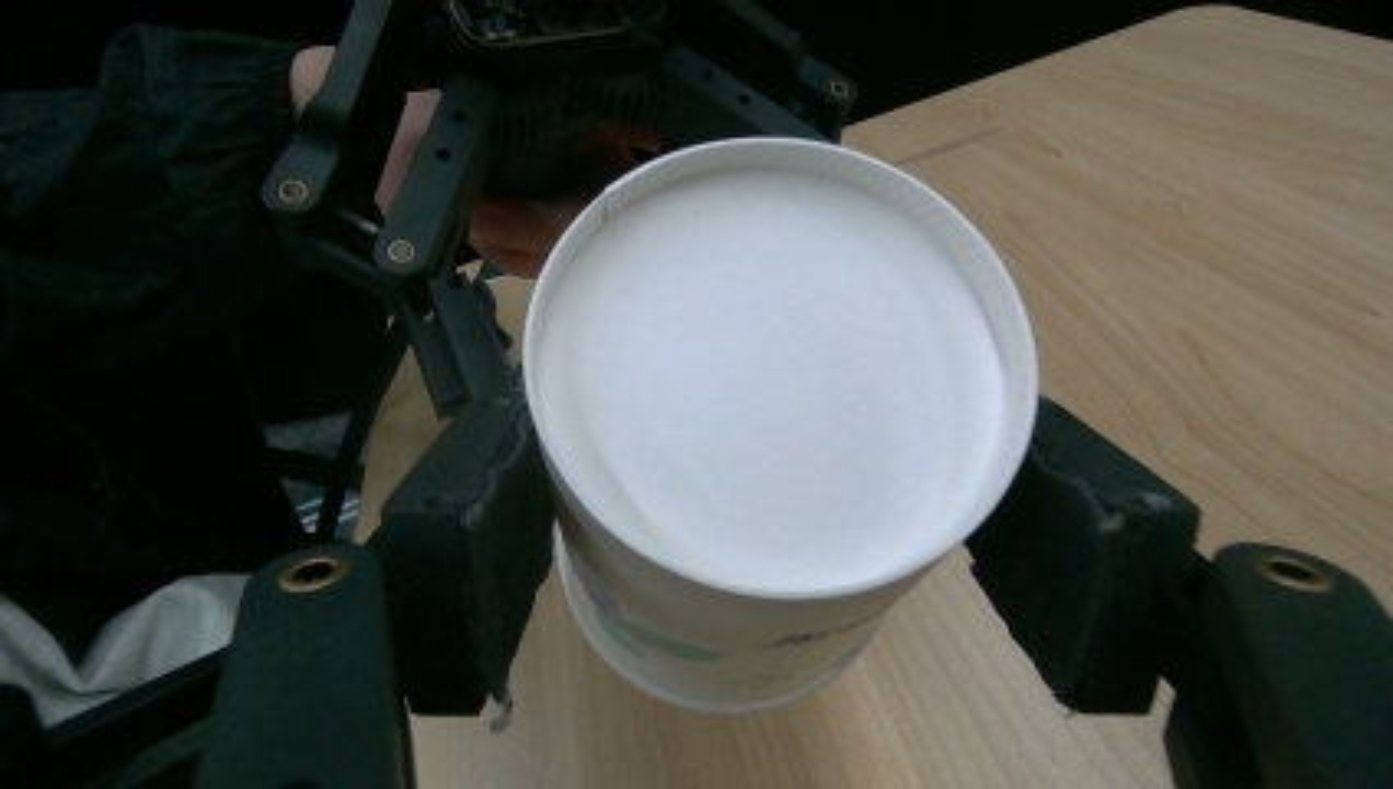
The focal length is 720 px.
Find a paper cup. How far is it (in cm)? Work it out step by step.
Pixel: (780, 350)
Endpoints: (565, 233), (925, 570)
Size in pixels = √((925 − 565)² + (570 − 233)²) = 493 px
Actual size ≈ 5.4 cm
Depth = focal length × actual size / size in pixels = 720 × 5.4 / 493 = 7.9 cm
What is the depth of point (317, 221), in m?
0.139
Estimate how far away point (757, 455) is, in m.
0.079
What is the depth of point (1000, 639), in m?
0.212
